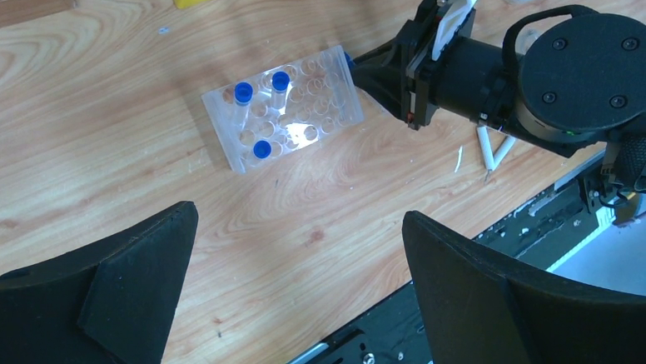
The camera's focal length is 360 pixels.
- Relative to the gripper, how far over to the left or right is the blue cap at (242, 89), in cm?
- Looks like 4.2 cm to the left.
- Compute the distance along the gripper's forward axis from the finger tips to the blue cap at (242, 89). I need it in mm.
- Approximately 125 mm.
